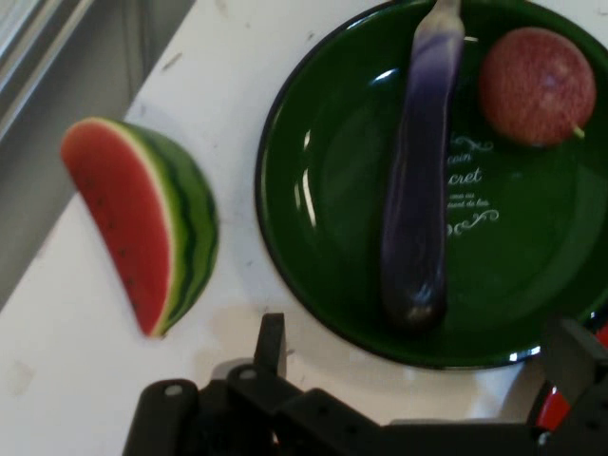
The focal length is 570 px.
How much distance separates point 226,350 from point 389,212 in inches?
5.34

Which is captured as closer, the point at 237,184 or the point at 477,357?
the point at 477,357

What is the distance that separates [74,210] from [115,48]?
0.344 meters

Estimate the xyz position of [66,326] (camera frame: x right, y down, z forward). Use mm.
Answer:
(-159, 66, 387)

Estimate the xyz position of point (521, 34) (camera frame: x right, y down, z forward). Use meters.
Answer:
(0.120, -0.107, 0.322)

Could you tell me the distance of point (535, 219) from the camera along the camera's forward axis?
1.141ft

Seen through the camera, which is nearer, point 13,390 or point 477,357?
point 477,357

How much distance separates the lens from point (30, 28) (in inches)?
19.50

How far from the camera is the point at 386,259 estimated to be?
0.320 m

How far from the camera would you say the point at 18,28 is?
48.2 centimetres

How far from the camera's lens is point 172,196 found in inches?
13.36

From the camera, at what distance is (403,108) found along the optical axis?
13.50 inches

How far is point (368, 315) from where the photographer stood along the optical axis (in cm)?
34.1

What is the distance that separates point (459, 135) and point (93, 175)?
9.34 inches

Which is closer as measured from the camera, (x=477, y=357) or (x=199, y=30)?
(x=477, y=357)

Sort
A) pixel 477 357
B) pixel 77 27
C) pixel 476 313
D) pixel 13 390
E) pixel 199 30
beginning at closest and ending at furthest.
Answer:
pixel 477 357 < pixel 476 313 < pixel 13 390 < pixel 199 30 < pixel 77 27

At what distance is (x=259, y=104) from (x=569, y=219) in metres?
0.212

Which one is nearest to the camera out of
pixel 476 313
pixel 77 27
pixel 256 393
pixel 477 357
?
pixel 256 393

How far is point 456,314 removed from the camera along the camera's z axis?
0.340m

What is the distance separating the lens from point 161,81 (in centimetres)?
41.7

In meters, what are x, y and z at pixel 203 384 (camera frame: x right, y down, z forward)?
(-0.063, 0.099, 0.363)

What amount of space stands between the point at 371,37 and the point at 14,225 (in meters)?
0.399

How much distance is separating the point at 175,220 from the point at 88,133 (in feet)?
0.298
